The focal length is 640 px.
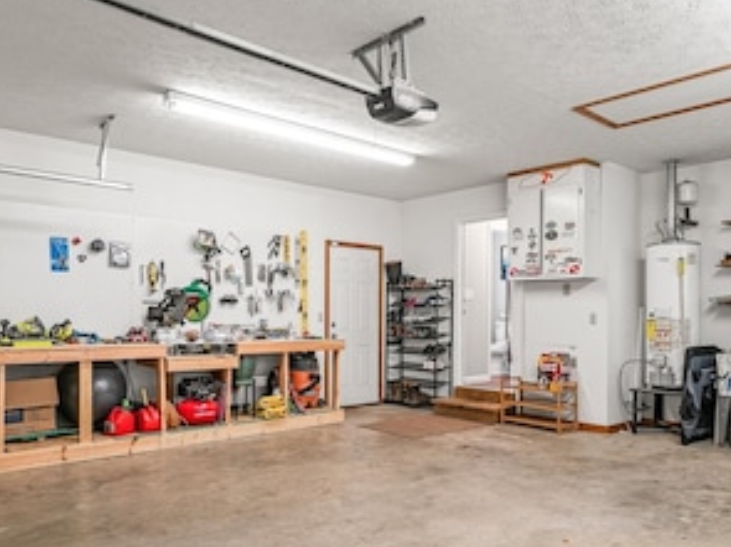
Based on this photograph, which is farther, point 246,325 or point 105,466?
point 246,325

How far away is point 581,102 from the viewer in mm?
5051

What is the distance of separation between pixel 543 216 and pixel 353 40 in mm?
3923

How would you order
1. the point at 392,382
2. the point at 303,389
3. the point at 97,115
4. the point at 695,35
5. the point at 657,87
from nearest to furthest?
1. the point at 695,35
2. the point at 657,87
3. the point at 97,115
4. the point at 303,389
5. the point at 392,382

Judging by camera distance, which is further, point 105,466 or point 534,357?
point 534,357

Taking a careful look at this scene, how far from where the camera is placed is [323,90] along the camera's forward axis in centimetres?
481

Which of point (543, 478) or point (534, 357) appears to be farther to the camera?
point (534, 357)

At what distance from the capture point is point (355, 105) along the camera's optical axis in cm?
510

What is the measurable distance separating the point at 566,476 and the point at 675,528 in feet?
4.17

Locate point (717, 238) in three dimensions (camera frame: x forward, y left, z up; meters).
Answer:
(6.72, -3.83, 0.36)

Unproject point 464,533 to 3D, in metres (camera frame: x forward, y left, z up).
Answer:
(3.56, -0.58, -1.51)

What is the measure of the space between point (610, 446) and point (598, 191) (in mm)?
2718

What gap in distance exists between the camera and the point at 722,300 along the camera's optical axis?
642 cm

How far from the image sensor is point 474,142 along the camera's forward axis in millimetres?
6236

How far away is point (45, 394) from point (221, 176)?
3.17 meters

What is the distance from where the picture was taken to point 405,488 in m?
4.51

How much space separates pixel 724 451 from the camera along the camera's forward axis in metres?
5.69

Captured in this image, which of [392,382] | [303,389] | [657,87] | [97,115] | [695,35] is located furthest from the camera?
[392,382]

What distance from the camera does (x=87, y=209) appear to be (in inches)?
262

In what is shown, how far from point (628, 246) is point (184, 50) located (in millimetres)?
5182

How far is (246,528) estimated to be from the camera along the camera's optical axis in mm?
3716

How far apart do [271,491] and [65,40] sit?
3235mm

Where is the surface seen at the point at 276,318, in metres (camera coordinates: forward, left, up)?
(7.99, 1.07, -0.58)
